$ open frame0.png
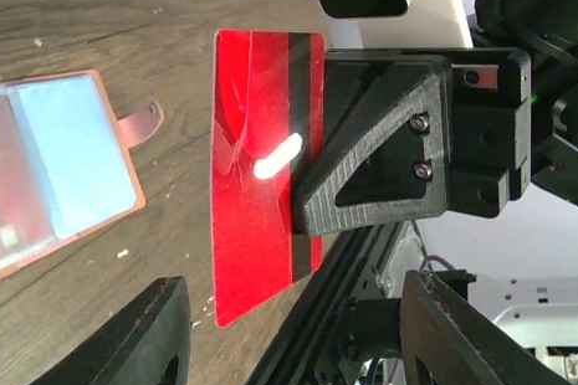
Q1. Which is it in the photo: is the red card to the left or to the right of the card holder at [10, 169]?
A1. right

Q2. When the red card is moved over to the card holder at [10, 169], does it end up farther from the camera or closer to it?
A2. farther

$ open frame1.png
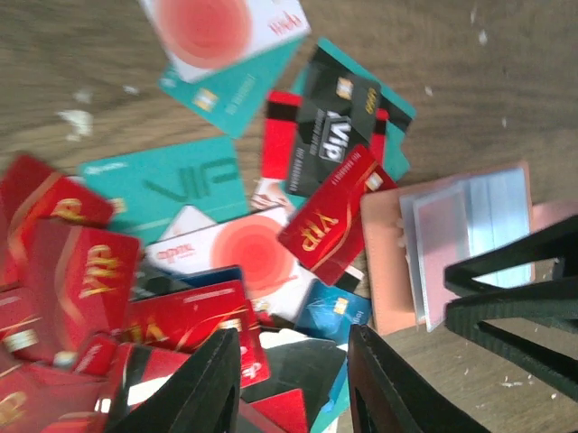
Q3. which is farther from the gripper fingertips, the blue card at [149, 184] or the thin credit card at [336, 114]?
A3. the thin credit card

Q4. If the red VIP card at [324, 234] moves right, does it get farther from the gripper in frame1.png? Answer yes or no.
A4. yes

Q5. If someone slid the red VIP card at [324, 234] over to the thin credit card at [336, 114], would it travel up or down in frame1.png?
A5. up

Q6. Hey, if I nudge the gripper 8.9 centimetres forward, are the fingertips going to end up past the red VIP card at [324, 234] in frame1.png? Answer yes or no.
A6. no

